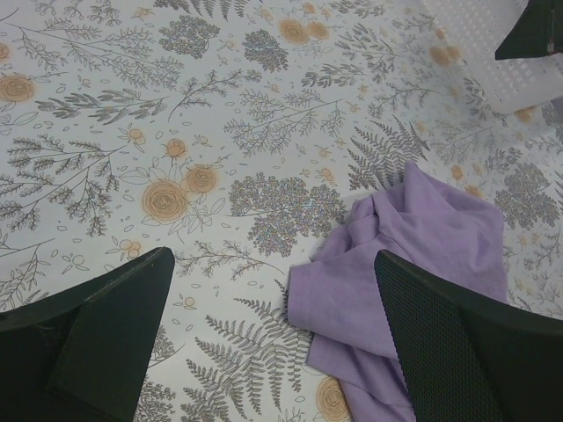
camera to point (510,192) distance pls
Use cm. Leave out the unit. 50.5
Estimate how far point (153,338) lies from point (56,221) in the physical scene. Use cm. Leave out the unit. 20.0
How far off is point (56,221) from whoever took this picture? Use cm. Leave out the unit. 27.5
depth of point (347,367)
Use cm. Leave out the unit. 31.5
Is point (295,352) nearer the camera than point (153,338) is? no
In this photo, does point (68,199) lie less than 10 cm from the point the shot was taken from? no
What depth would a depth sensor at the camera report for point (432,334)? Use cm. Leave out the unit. 9.4
